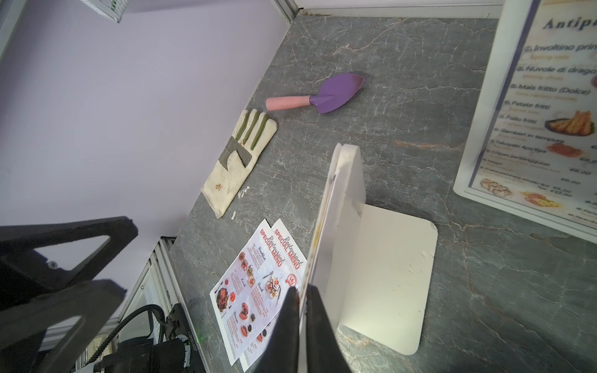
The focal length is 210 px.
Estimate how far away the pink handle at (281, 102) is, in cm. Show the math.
Real size ≈ 9.7 cm
Edge pixels: (265, 104), (309, 101)
Apparent size = √((309 - 265)² + (104 - 101)²) = 44 px
Distance = focal length × real size / apparent size = 210 × 9.7 / 44 = 46.3 cm
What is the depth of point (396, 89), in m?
0.33
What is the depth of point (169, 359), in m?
0.40
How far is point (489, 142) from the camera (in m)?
0.18
